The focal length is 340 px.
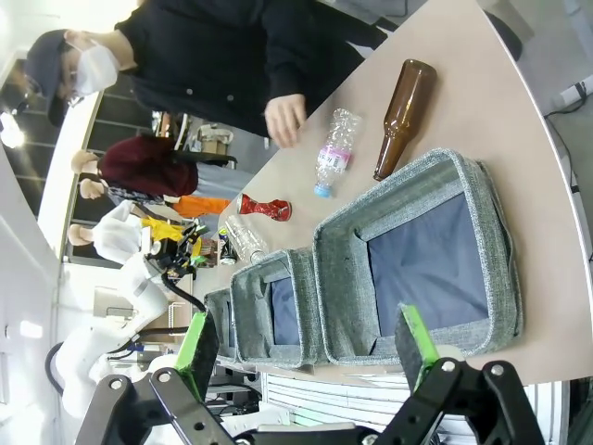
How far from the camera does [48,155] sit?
15.479 ft

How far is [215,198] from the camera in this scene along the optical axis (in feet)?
8.46

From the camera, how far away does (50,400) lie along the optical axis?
11.614ft

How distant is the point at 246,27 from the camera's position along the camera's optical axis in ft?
2.19

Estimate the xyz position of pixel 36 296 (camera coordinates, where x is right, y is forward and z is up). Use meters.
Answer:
(-3.593, 3.568, -0.908)

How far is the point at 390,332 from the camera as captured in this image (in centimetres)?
48.5

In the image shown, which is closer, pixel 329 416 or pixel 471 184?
pixel 471 184

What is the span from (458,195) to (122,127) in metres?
7.04

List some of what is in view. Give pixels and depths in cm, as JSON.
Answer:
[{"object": "basket", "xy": [342, 278], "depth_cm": 55.5}]

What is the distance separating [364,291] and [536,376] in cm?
31.1

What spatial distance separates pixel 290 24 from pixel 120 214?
2435mm

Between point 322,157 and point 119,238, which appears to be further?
point 119,238

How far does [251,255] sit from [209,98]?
0.47m

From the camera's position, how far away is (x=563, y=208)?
28.2 cm

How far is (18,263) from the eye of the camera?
2871 millimetres

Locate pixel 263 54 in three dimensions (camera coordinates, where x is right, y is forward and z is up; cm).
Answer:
(-8.1, 73.5, 42.8)

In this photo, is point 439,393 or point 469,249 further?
point 469,249

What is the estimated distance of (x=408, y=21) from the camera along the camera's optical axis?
0.51m
